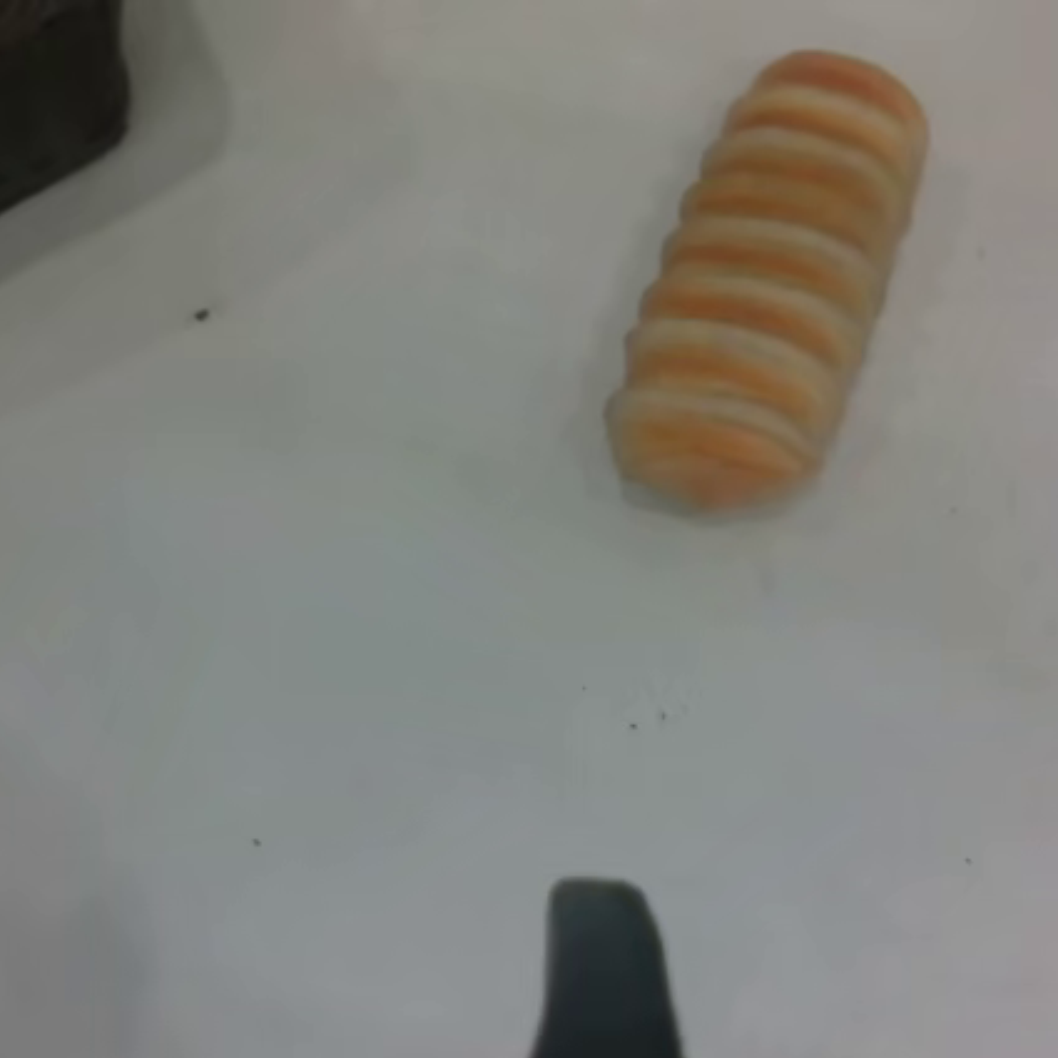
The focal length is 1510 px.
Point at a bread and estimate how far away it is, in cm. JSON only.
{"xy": [745, 347], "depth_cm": 41.6}
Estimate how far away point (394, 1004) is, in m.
0.409
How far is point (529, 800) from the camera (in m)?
0.423
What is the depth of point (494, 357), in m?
0.470
